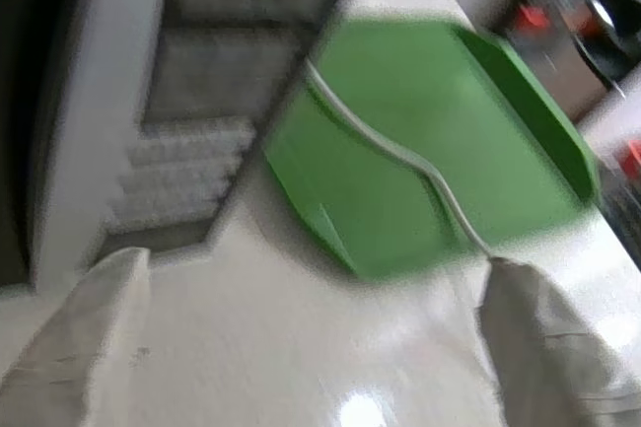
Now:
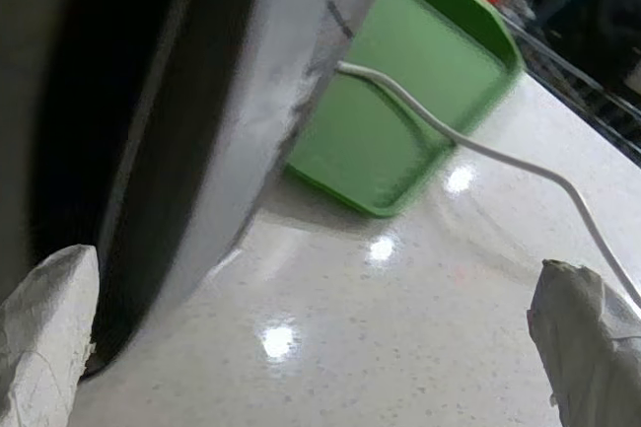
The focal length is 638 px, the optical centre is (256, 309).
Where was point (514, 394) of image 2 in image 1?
out of view
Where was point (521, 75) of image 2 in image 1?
[593, 214]
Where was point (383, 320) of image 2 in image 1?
[319, 358]
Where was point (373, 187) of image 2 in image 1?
[374, 257]
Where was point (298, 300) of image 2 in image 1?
[251, 314]
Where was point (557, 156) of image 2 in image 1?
[596, 302]
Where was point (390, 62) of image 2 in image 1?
[457, 167]
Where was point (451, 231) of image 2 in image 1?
[431, 318]
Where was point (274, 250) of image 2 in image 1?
[253, 272]
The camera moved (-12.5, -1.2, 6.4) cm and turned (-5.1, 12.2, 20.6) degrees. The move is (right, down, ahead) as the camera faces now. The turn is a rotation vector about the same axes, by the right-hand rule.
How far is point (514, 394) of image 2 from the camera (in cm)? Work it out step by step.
In image 1: out of view, so can't triangulate
Estimated depth ≈ 39.9 cm
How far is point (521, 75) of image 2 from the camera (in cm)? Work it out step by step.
In image 1: (593, 214)
Lens distortion: small
Without the rotation = (593, 214) rotated by (5.1, -12.2, -20.6) degrees = (383, 81)
Disparity in x = 383 − 521 = -138 px
Pixels from centre = 383 − 256 = 127 px
Depth = (focal length × move right − pixels from centre × move ahead) / disparity = (638 × (-12.5) − 127 × 6.4) / (-138) = (-7975 − 812.8) / (-138) = -8787.8 / (-138) = 63.7 cm
